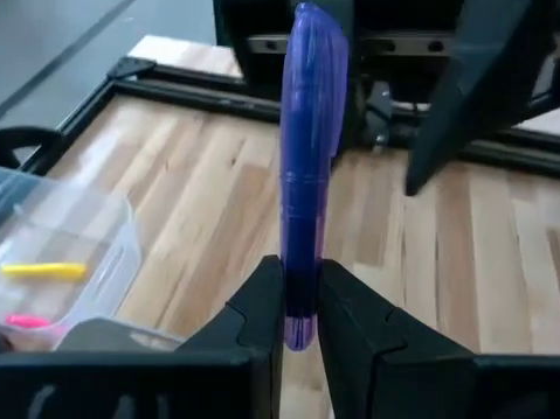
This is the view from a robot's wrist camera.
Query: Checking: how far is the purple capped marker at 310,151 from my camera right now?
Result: Around 3.5 in
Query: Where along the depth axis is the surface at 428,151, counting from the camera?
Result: Around 4.8 in
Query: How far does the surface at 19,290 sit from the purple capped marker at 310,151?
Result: Around 16.4 in
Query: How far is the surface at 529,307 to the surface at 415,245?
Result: Around 5.0 in
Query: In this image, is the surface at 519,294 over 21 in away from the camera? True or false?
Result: False
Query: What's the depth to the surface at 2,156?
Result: Around 19.1 in
